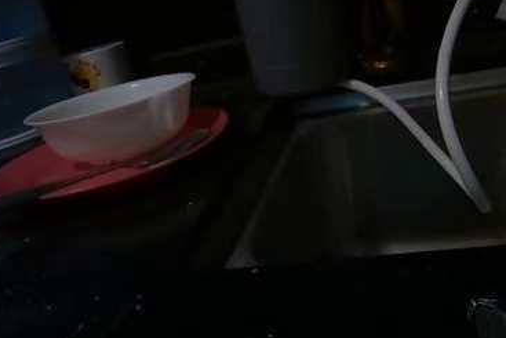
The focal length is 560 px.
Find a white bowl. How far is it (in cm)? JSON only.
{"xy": [117, 123], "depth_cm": 44.6}
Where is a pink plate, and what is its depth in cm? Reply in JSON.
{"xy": [37, 166], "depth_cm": 51.1}
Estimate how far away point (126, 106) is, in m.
0.440
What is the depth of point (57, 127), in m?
0.454
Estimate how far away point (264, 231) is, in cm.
39.3
